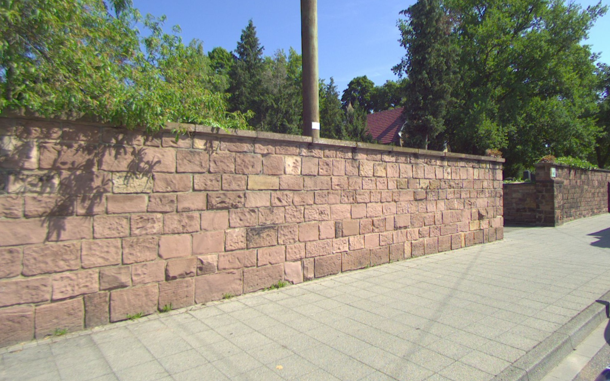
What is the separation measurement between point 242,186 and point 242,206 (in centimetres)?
23

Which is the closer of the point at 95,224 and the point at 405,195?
the point at 95,224

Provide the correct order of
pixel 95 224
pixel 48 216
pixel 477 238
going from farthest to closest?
pixel 477 238, pixel 95 224, pixel 48 216

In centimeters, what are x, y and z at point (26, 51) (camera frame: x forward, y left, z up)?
(329, 240, 115)

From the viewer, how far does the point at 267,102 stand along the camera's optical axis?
24.8 m

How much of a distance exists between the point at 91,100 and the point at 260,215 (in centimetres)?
221

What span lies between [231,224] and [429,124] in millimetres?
14349

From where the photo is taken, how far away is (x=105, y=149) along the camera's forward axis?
145 inches

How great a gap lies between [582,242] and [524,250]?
255 cm

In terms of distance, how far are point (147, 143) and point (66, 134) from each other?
71cm

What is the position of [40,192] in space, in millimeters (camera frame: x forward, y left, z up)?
(3372, 2314, -17)

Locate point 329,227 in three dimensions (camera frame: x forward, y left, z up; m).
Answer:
(5.52, -0.37, -0.51)

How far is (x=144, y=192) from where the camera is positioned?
3.92m

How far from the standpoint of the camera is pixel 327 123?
39.0 metres

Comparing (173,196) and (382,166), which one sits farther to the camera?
(382,166)

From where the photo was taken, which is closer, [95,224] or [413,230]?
[95,224]

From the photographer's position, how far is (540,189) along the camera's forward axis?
12.6m

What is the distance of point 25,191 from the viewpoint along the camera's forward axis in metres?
3.31

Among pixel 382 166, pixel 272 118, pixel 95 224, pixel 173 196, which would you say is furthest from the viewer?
pixel 272 118

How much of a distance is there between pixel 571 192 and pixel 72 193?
15623mm

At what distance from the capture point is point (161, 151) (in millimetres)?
4010

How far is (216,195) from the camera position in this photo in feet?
14.4

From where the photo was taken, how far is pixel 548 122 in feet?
87.9
